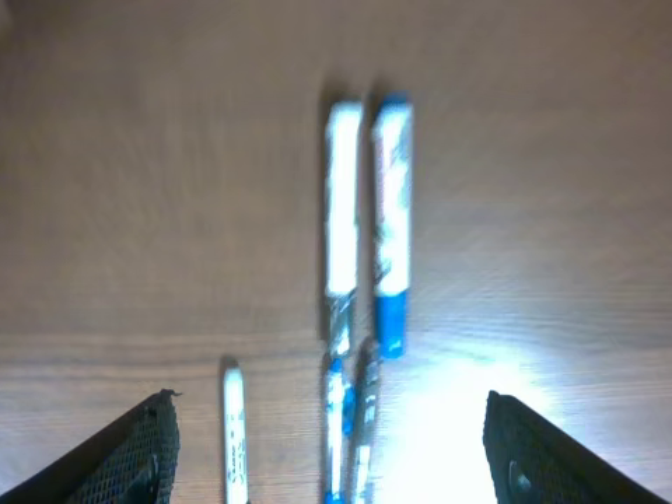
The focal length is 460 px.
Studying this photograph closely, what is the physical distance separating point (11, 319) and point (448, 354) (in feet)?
0.81

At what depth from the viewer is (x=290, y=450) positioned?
273mm

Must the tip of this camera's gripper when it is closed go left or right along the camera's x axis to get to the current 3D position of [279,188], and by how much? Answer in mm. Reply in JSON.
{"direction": "left", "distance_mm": 30}

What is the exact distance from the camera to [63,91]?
227 millimetres

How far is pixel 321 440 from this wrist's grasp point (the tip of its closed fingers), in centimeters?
19.5

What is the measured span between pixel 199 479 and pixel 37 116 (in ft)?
0.73

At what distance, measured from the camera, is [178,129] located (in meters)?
0.23

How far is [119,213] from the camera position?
24.0 cm

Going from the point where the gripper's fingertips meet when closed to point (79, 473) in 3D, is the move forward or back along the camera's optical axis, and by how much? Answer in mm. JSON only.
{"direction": "back", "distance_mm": 33}

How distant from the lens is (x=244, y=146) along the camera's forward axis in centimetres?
23.8

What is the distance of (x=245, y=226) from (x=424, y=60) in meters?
0.13

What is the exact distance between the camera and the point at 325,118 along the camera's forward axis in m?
0.24

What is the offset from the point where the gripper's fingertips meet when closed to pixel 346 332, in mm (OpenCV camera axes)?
(6, 11, 161)

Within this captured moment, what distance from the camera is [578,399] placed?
0.28 metres

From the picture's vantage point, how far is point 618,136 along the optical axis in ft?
0.83

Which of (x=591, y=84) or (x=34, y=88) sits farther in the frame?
(x=591, y=84)

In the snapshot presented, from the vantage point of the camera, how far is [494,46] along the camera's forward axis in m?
0.24

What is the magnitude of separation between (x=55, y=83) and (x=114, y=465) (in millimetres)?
225

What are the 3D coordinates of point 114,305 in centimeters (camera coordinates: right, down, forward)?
(-12.2, 3.0, 24.9)

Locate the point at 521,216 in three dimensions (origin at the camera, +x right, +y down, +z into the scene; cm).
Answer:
(10.5, -2.0, 25.7)

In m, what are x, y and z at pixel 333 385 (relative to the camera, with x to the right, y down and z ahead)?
(-0.001, 0.078, 0.265)

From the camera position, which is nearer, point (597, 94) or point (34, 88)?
point (34, 88)

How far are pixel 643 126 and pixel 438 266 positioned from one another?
0.14 m

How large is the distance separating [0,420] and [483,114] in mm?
321
